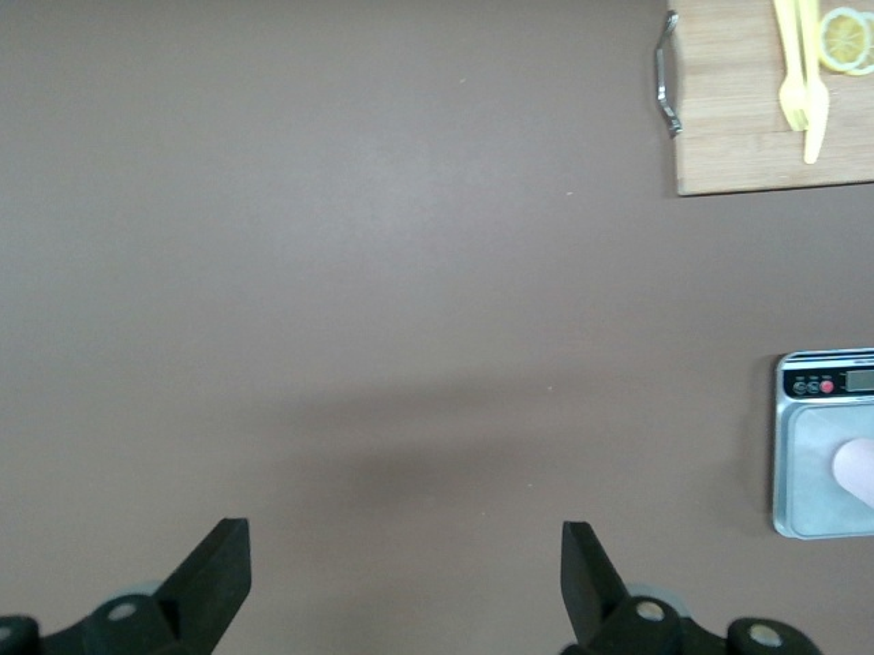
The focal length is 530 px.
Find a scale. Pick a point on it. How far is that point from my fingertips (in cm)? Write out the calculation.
Where the fingertips would meet: at (408, 533), depth: about 16.4 cm
Scale: at (824, 422), depth: about 54.1 cm
Ahead = object depth - fingertip depth = 54.1 - 16.4 = 37.7 cm
Right of the fingertips: about 40.5 cm
Down from the fingertips: about 2.9 cm
Straight-line distance = sqrt(ahead^2 + right^2 + down^2) = sqrt(37.7^2 + 40.5^2 + 2.9^2) = 55.4 cm
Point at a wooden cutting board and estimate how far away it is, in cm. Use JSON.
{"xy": [735, 143], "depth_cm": 53.3}
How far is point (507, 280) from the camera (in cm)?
54.0
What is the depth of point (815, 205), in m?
0.551
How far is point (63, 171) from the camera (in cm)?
50.3
